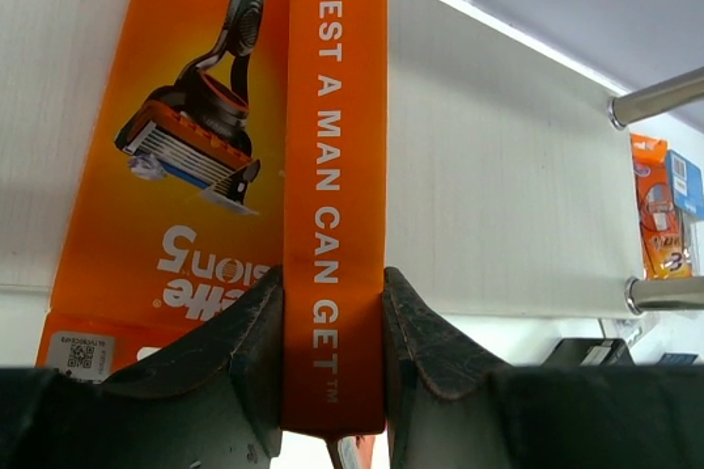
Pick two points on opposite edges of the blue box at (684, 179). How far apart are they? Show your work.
True size ≈ 7.4 cm
Opposite edges: (681, 156), (690, 217)
Size in the image = sqrt((690 - 681)^2 + (217 - 156)^2) = 62 px
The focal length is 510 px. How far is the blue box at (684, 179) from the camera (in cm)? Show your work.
Distance from the camera = focal length * true size / size in the image = 510 * 7.4 / 62 = 60.9 cm
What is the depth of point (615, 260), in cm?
39.9
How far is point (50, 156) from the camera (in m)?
0.182
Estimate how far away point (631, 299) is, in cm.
40.0
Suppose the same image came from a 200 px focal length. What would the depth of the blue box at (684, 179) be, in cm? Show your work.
Distance from the camera = focal length * true size / size in the image = 200 * 7.4 / 62 = 23.9 cm
